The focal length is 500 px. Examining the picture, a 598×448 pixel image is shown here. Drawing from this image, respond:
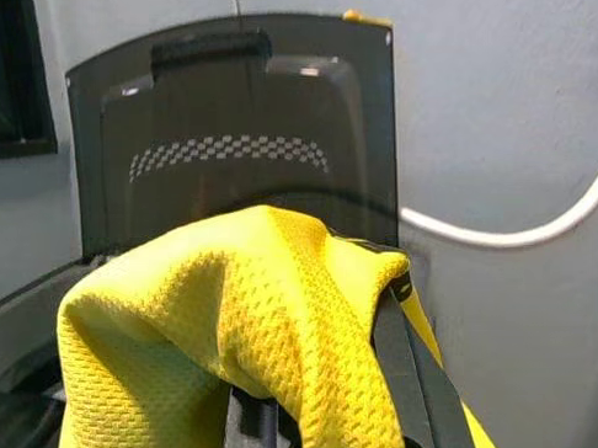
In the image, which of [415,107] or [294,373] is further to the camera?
[415,107]

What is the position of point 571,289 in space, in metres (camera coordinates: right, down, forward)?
(0.357, 0.086, 0.678)

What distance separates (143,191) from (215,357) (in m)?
0.607

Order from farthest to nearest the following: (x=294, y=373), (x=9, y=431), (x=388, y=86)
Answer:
1. (x=388, y=86)
2. (x=9, y=431)
3. (x=294, y=373)

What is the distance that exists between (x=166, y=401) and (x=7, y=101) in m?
0.842

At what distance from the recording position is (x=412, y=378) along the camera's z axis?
75mm

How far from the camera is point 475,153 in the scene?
68.2 centimetres

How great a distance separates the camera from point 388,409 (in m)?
0.064

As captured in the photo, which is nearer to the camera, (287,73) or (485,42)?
(287,73)

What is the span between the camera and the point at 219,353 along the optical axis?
0.073m

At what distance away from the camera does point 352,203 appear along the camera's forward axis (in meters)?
0.576

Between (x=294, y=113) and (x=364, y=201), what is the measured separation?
0.422ft

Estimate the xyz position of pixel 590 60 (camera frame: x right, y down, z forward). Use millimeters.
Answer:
(355, -200, 625)

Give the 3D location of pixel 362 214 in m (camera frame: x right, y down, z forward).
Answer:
(0.071, -0.011, 0.573)

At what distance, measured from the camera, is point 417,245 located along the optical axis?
23.05 inches

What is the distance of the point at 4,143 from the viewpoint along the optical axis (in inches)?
28.18

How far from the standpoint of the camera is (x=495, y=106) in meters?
0.665

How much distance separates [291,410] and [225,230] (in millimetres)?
29

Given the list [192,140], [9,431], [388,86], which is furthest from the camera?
[192,140]

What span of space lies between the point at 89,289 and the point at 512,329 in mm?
719

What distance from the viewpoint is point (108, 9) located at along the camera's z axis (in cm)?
77.6

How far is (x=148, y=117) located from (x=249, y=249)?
0.591m

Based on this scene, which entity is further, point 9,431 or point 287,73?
point 287,73
